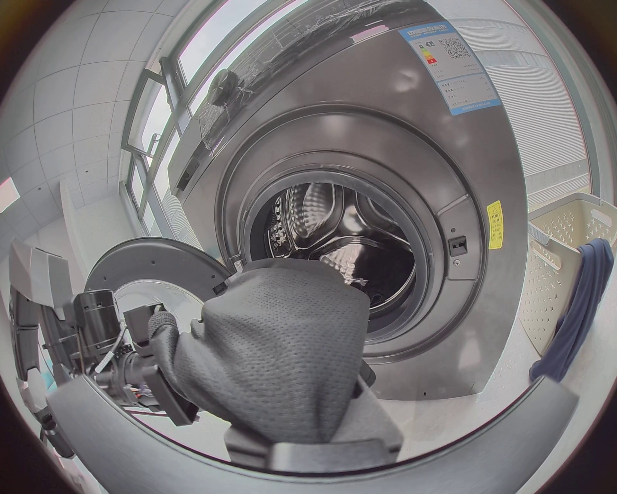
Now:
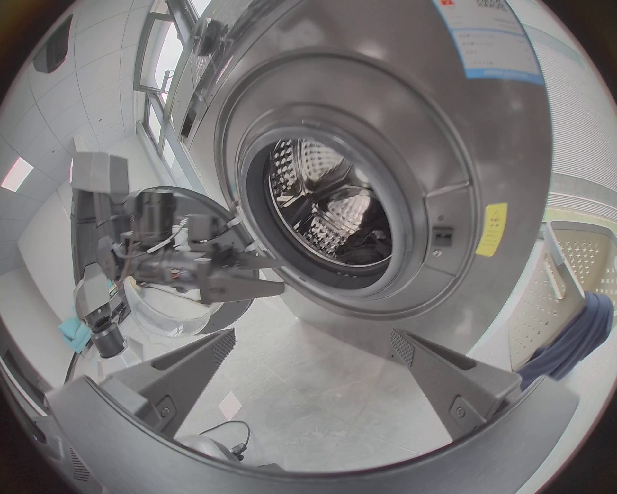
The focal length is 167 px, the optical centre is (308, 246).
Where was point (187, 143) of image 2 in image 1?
[181, 197]
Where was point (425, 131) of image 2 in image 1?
[427, 160]
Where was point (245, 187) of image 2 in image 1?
[248, 239]
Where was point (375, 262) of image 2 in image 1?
[388, 300]
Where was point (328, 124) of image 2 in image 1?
[343, 166]
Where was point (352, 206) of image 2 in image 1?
[341, 258]
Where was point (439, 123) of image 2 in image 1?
[436, 152]
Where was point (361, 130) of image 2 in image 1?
[373, 168]
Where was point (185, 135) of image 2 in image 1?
[181, 188]
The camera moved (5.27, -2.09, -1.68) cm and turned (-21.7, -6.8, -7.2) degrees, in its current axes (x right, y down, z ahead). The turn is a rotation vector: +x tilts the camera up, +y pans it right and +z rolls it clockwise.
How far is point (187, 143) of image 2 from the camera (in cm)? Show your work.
Match in image 1: (181, 197)
Lens distortion: too large to triangulate
Depth by eye ≈ 30.6 cm
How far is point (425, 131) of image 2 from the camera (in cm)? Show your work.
Match in image 1: (427, 160)
Lens distortion: too large to triangulate
Depth by eye ≈ 9.6 cm
